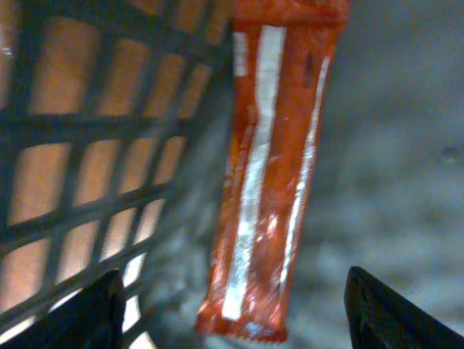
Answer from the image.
As viewed from the wrist camera, by how much is the red packet located at (287, 26) above or below the gripper's line?
1) down by 6.9 cm
2) up by 6.9 cm
Answer: 2
Test item: indicate whether the red packet located at (287, 26) is located left or right of the gripper.
1) left
2) right
Answer: 2
How far does the camera sit from the red packet located at (287, 26)?
1) 3.2 cm
2) 14.1 cm
3) 5.3 cm
4) 8.6 cm
Answer: 2
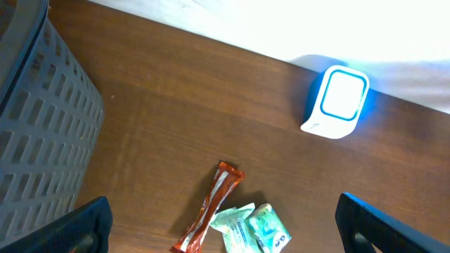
As viewed from the wrist camera, by how much is the green packet located at (272, 235) above or below the gripper's line?
1) down by 26.9 cm
2) up by 26.9 cm
Answer: 1
Test item: indicate whether the basket located at (52, 112) is located left or right of the gripper.
1) left
2) right
Answer: 1
How far does the camera sit from the green packet located at (272, 235)?
1) 23.4 cm
2) 39.3 cm
Answer: 2
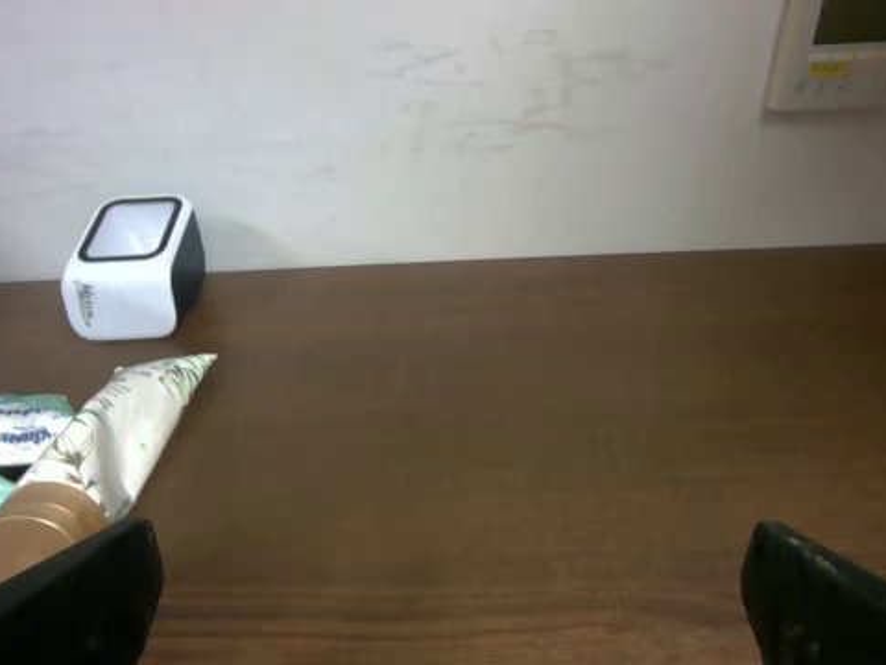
Test item: indicate whether the white Pantene tube located at (82, 483) is located left or right of the gripper.
1) right
2) left
Answer: 2
How far does the camera sit from the white Pantene tube located at (82, 483)?
1) 49.0 cm
2) 18.7 cm
3) 30.3 cm
Answer: 3
